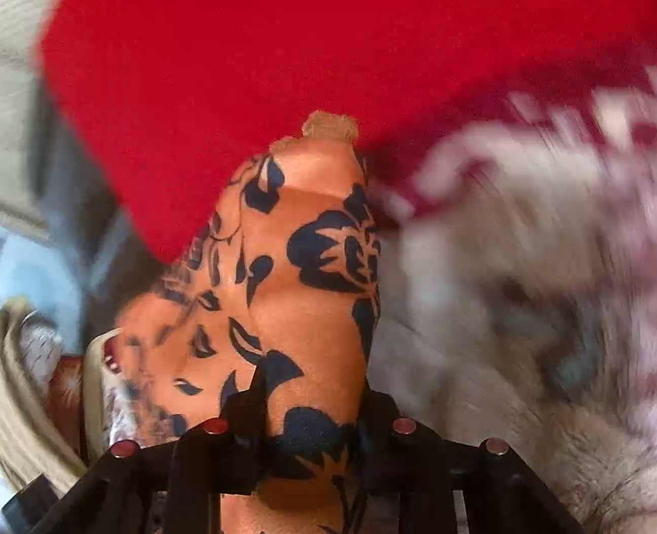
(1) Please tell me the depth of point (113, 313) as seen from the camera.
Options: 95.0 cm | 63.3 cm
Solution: 63.3 cm
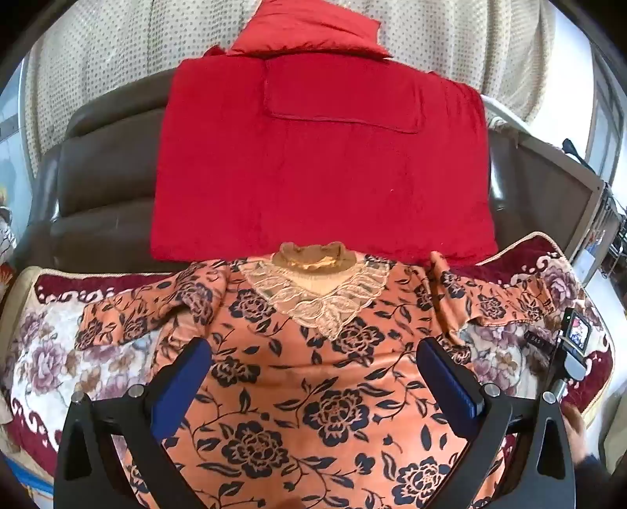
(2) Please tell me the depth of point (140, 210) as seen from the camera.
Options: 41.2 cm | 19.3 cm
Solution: 41.2 cm
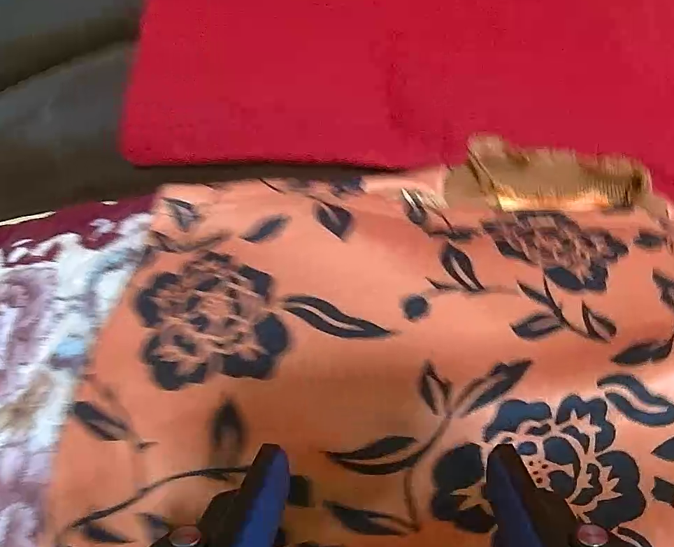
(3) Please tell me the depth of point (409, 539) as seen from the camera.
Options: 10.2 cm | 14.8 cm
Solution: 10.2 cm
